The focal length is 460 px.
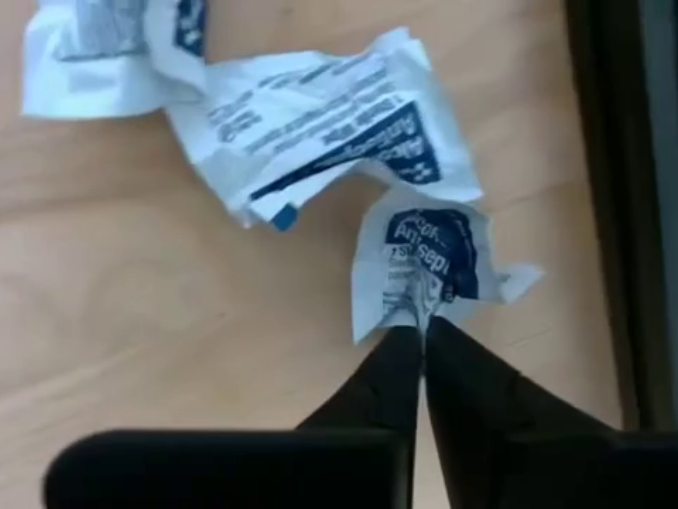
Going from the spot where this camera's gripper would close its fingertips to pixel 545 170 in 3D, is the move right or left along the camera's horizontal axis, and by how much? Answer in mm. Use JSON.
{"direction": "right", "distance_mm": 34}

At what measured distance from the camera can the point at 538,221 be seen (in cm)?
11.6

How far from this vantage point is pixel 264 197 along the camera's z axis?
9.4 cm

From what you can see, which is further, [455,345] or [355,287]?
[355,287]

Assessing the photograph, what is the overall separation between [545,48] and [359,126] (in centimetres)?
4.9

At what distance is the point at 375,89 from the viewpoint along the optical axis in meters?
0.095

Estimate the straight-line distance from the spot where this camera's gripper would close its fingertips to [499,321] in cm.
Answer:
3.0

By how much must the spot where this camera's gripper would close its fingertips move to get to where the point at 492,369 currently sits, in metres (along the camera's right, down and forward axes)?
(0.007, 0.000, -0.034)

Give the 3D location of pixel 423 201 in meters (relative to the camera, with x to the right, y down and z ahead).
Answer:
(0.020, -0.013, 0.108)

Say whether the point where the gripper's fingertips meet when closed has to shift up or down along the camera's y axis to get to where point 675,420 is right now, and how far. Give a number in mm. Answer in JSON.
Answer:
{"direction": "down", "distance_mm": 32}

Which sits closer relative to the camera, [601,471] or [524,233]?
[601,471]

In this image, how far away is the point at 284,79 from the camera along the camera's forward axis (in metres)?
0.094

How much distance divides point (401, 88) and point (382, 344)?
53 mm

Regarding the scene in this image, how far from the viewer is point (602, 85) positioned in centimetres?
10.4

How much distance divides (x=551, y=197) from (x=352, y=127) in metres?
0.056

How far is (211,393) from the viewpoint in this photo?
0.120 metres

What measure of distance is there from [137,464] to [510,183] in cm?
10.0

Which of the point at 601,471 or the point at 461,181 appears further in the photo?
the point at 461,181

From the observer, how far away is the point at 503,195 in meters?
0.112

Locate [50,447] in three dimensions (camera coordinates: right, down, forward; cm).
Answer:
(-7.3, 4.9, 12.1)

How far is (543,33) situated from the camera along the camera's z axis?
0.101 m

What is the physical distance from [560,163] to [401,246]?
4.5cm

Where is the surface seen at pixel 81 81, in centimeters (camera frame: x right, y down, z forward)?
(-4.6, -3.1, 8.5)

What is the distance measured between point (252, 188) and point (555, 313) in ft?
0.296

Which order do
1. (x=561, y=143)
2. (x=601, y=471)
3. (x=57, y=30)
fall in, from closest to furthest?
(x=601, y=471) < (x=57, y=30) < (x=561, y=143)

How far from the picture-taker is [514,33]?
0.331 feet

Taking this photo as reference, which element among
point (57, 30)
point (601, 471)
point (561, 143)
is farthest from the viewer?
point (561, 143)
